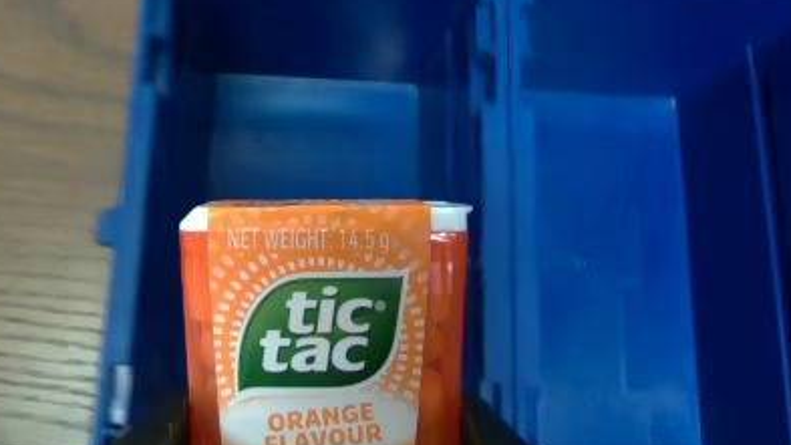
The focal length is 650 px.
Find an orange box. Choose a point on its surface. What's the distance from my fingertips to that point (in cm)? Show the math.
Where the fingertips would meet: pixel (313, 432), depth ≈ 9.6 cm
Orange box: pixel (323, 280), depth ≈ 8.3 cm
Ahead = object depth - fingertip depth = 8.3 - 9.6 = -1.3 cm
Right of the fingertips ≈ 0.1 cm
Down from the fingertips ≈ -2.4 cm
Distance = √(ahead² + right² + down²) = √((-1.3)² + 0.1² + (-2.4)²) = 2.7 cm
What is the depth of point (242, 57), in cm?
23.3
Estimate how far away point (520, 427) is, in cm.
14.9
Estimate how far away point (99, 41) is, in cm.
25.9
